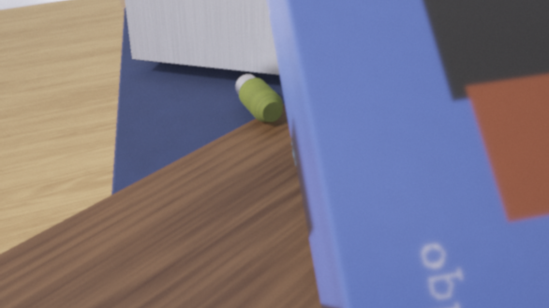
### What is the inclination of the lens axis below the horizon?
about 35°

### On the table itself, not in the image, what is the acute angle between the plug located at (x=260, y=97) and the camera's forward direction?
about 20°

